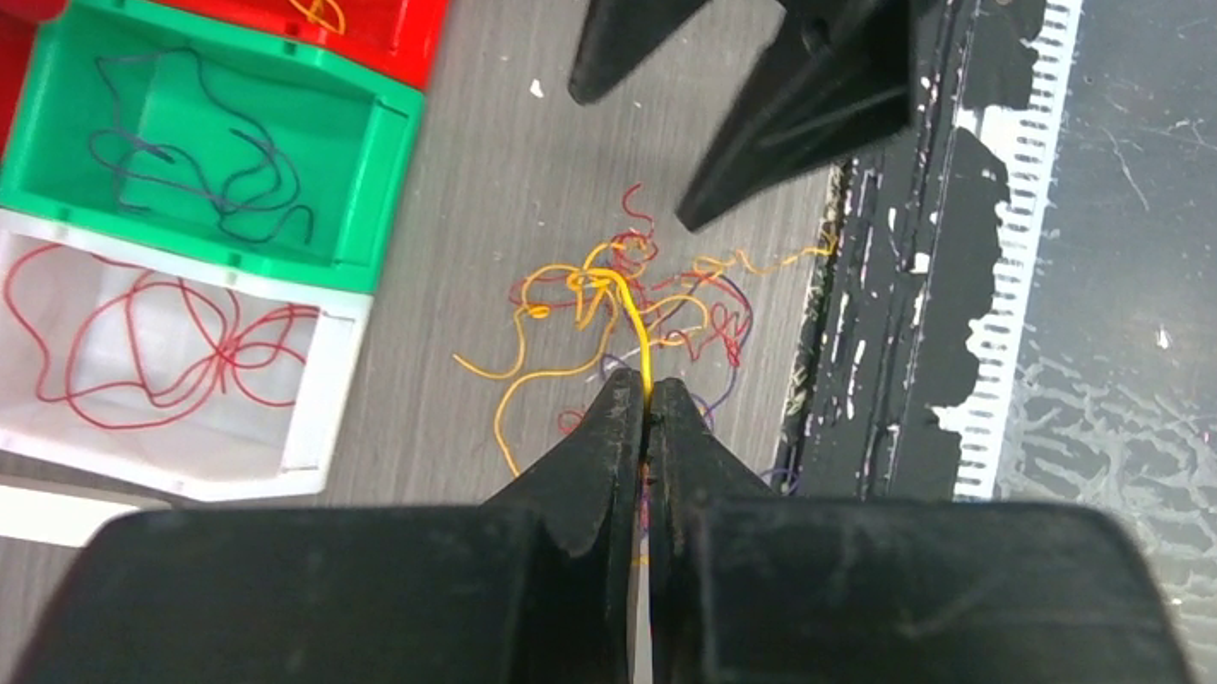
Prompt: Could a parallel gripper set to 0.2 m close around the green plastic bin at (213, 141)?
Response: yes

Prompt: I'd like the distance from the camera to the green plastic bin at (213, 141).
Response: approx. 0.447 m

